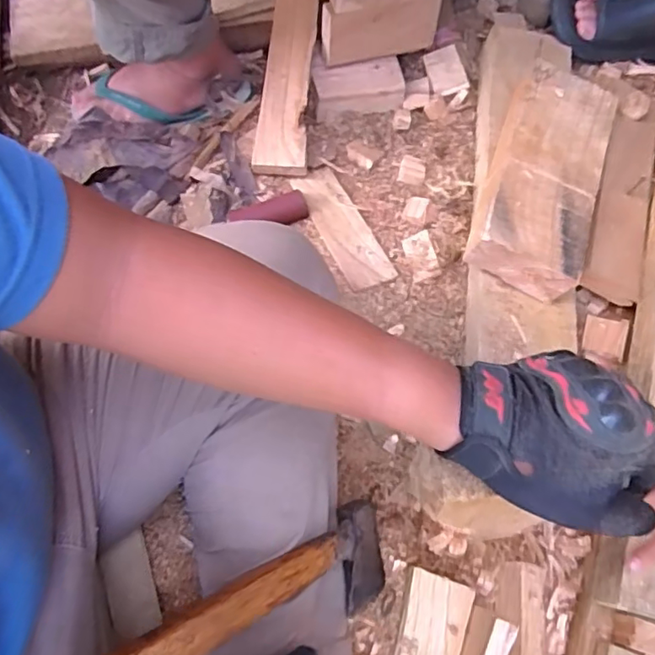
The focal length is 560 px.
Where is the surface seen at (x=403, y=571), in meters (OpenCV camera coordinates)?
(0.080, 0.259, 0.577)

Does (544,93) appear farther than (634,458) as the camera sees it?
Yes

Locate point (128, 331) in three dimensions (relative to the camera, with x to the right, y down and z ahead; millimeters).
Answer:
(-124, 3, 341)

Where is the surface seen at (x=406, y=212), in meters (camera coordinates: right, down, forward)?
(0.105, -0.153, 0.768)

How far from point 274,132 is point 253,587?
0.57 m

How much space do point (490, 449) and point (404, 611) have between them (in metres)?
0.33

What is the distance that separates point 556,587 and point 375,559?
0.20 m

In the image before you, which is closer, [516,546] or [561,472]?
[561,472]

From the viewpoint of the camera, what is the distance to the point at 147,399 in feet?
1.63

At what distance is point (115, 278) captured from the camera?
0.33 metres

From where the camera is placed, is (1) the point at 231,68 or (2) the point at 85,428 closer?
(2) the point at 85,428

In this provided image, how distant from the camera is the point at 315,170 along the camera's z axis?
79.8cm

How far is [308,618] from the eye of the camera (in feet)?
1.74

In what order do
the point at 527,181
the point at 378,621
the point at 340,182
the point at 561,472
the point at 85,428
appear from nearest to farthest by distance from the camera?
the point at 561,472 < the point at 85,428 < the point at 378,621 < the point at 527,181 < the point at 340,182

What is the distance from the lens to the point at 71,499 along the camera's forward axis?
464 millimetres

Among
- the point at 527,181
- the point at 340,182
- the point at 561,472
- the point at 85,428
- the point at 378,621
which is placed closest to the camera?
the point at 561,472

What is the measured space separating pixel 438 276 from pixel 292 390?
0.41 m

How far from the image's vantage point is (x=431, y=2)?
0.79m

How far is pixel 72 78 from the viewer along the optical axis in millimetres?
897

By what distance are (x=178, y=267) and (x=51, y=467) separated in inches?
9.40

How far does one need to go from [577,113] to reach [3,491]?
2.414 feet

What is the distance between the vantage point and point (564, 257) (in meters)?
0.64

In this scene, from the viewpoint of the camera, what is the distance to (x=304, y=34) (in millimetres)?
807
